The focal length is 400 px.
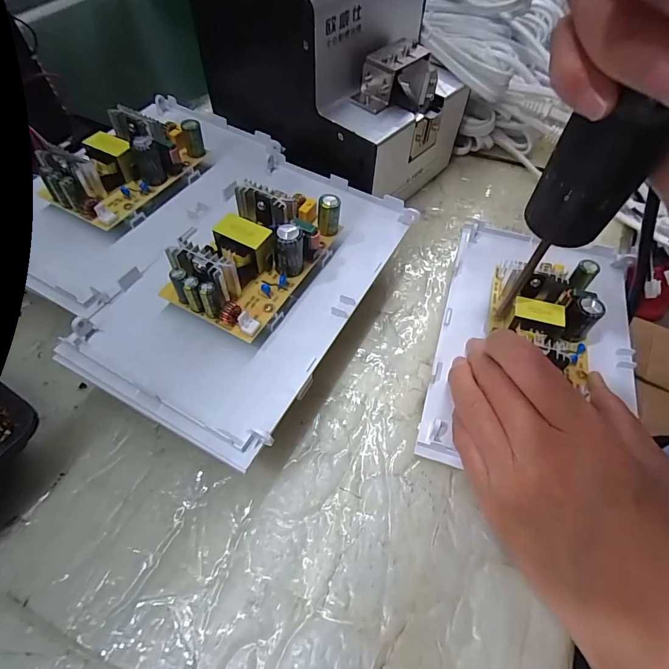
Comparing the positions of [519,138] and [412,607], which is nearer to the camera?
[412,607]

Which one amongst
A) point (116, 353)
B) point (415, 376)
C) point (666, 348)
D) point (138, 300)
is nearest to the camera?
point (116, 353)

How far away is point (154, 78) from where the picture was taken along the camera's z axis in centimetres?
71.4

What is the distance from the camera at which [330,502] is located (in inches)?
8.30

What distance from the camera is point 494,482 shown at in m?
0.192

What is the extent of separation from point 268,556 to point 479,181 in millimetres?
347

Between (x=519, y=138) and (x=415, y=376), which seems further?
(x=519, y=138)

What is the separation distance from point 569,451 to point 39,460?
10.39 inches

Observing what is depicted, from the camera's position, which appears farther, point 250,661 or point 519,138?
point 519,138

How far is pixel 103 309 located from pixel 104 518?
0.356 ft

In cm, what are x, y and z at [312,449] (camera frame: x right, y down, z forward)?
(-1.2, 6.4, 22.6)

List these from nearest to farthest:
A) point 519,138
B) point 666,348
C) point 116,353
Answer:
1. point 116,353
2. point 519,138
3. point 666,348

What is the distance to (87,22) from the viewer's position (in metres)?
0.620

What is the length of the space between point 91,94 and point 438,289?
0.757m

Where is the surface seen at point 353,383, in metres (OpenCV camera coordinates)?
(0.012, 0.030, 0.249)

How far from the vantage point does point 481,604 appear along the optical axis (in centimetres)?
18.7

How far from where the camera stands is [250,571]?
19.1 cm

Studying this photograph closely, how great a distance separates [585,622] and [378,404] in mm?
133

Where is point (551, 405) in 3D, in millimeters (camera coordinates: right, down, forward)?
(97, 32, 181)

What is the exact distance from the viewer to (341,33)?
0.855ft

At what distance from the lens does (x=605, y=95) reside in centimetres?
12.7

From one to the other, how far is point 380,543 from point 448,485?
0.048 meters

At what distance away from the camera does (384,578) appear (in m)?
0.191
